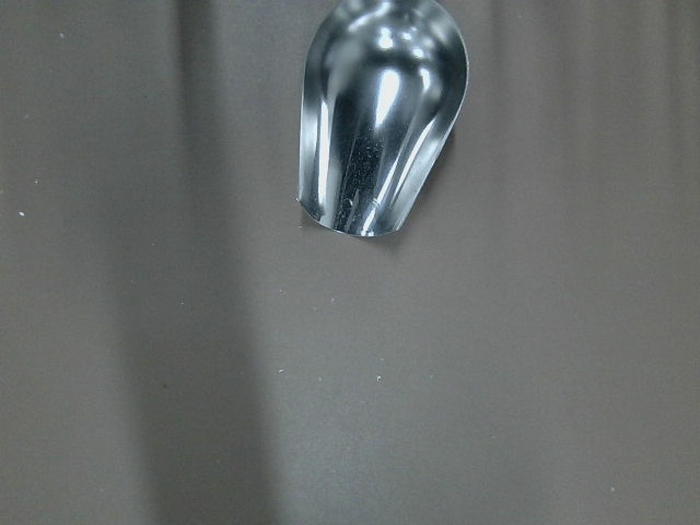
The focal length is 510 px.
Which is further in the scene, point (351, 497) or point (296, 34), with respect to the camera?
point (351, 497)

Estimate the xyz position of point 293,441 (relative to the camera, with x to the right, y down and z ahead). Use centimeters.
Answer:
(-4.0, 12.5, 35.0)

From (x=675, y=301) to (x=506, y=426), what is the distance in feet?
0.482

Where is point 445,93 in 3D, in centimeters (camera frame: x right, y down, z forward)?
(5.7, -10.1, 30.6)

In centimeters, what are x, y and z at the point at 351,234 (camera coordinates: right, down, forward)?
(0.0, -1.7, 33.6)

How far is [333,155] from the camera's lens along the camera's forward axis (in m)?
0.316

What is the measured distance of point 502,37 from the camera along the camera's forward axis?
0.335 metres

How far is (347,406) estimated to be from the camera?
0.350 m

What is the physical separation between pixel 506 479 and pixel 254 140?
11.56 inches

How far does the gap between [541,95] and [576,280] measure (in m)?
0.128

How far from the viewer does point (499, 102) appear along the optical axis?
0.338 metres

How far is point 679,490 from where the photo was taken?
14.37 inches

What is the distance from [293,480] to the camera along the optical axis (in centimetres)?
35.3

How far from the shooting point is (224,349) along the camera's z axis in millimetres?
344

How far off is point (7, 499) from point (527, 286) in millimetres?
387

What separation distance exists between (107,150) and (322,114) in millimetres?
144

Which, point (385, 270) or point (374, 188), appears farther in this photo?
point (385, 270)

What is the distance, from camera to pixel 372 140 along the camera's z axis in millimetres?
315

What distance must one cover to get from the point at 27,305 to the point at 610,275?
1.298 feet

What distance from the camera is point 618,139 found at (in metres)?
0.343

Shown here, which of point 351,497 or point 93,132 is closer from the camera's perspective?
point 93,132
